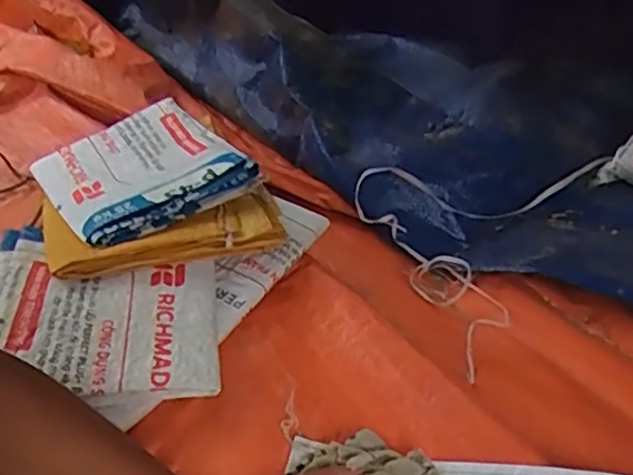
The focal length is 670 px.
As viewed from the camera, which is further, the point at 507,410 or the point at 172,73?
the point at 172,73

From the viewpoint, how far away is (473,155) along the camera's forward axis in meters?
0.940

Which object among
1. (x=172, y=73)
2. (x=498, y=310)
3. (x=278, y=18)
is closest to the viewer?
(x=498, y=310)

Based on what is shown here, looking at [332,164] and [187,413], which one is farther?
[332,164]

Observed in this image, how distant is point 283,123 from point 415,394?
0.494 meters

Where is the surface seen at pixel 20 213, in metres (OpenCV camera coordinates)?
(-0.412, -0.033, 0.939)

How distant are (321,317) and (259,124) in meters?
0.410

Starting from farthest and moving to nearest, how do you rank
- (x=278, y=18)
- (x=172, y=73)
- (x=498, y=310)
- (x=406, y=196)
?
(x=172, y=73)
(x=278, y=18)
(x=406, y=196)
(x=498, y=310)

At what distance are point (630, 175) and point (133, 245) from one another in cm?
68.7

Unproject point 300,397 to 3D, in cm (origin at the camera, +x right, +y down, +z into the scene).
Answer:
(-1.6, 16.2, 68.2)

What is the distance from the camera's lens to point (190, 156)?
84.2 cm

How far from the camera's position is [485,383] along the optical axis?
0.708 m

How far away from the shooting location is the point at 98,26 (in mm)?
1161

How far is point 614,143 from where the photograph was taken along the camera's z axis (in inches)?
38.78

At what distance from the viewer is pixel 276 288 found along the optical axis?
798 mm

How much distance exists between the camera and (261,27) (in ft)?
3.330

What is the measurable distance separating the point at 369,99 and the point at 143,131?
1.114 feet

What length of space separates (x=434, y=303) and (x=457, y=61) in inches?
17.72

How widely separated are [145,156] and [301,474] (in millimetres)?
455

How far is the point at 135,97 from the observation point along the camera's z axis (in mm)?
1010

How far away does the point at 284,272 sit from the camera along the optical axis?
0.787 meters

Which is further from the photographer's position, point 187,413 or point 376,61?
point 376,61

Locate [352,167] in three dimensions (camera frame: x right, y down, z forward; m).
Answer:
(0.049, -0.095, 0.915)
